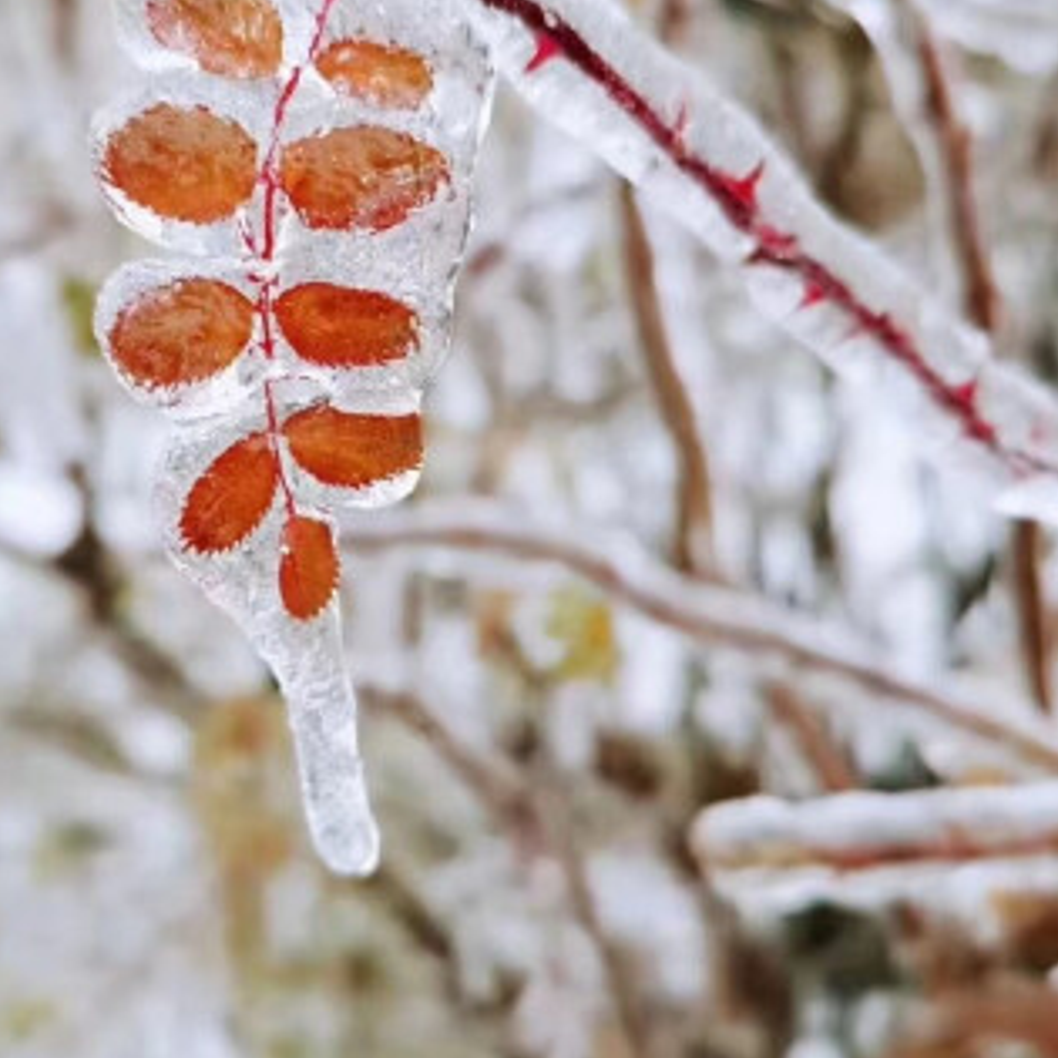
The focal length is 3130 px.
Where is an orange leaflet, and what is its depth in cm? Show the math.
Pixel: (361, 176)
Edges: (283, 183), (448, 172)
Size in pixels = √((448 − 283)² + (183 − 172)²) = 165 px
Physical size ≈ 1.4 cm
Depth = focal length × physical size / size in pixels = 3130 × 1.4 / 165 = 26.6 cm
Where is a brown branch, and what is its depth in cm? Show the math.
Pixel: (670, 394)
Edges: (623, 183), (707, 572)
Size in pixels = √((707 − 623)² + (572 − 183)²) = 398 px
Physical size ≈ 5.7 cm
Depth = focal length × physical size / size in pixels = 3130 × 5.7 / 398 = 44.8 cm
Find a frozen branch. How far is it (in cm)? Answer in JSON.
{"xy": [925, 68], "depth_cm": 39.0}
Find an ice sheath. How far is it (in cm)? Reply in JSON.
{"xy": [290, 277], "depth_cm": 27.4}
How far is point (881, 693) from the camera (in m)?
0.403
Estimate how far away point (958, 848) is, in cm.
35.4
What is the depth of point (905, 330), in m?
0.307
